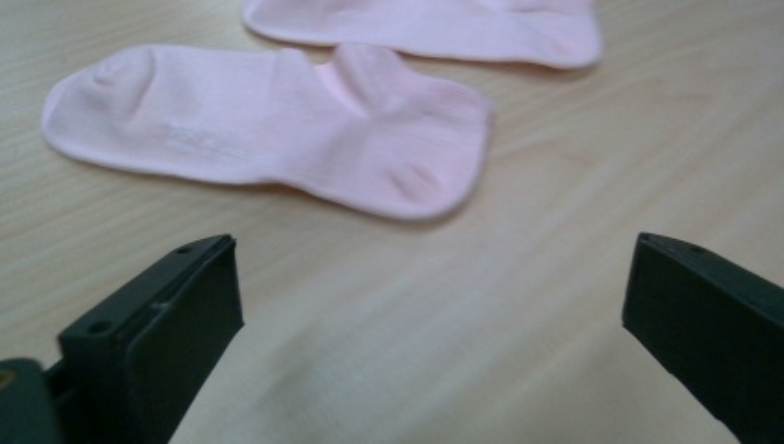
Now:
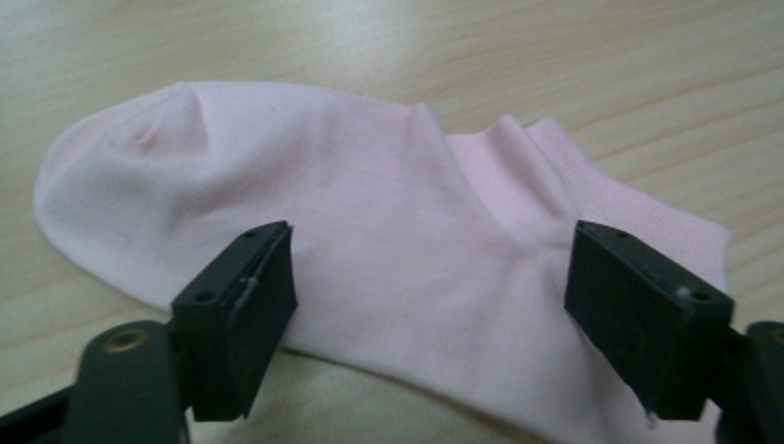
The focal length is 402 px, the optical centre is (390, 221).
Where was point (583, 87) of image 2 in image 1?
out of view
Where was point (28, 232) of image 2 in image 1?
[243, 34]
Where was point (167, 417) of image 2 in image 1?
on the gripper
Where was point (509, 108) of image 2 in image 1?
out of view
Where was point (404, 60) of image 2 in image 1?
out of view
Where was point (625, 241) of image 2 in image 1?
on the gripper
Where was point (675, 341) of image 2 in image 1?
on the gripper
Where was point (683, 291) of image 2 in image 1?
on the gripper
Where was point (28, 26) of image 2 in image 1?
out of view
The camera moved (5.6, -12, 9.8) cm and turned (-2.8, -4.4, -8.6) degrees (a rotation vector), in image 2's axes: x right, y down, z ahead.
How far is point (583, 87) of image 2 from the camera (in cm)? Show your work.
In image 1: out of view, so can't triangulate
Depth by eye: about 14.1 cm
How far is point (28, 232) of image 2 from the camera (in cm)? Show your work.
In image 1: (243, 34)
Lens distortion: small
Without the rotation = (243, 34) rotated by (2.8, 4.4, 8.6) degrees = (305, -4)
Shift in x = 305 - 28 = 277 px
Pixels from centre = 305 - 390 = -85 px
Depth = (focal length * move right - pixels from centre * move ahead) / shift = (402 * 5.6 - (-85) * 9.8) / 277 = (2251.2 - (-833)) / 277 = 3084.2 / 277 = 11.1 cm
